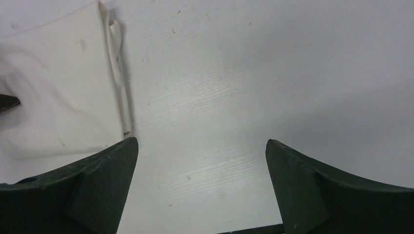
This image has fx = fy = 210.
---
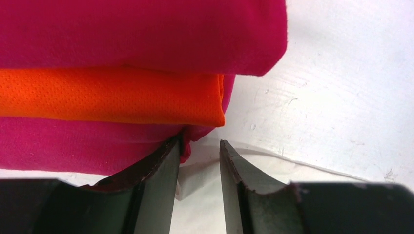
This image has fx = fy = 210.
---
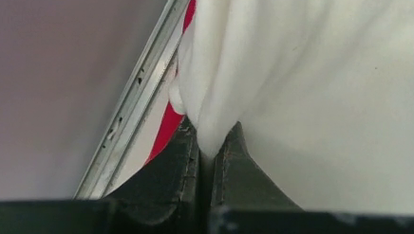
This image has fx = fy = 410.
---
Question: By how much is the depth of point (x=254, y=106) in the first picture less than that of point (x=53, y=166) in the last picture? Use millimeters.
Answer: 77

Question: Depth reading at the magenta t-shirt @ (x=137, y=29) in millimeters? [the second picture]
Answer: 73

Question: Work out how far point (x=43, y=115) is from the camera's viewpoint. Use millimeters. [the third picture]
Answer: 328

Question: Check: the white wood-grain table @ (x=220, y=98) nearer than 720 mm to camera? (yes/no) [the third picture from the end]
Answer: Yes

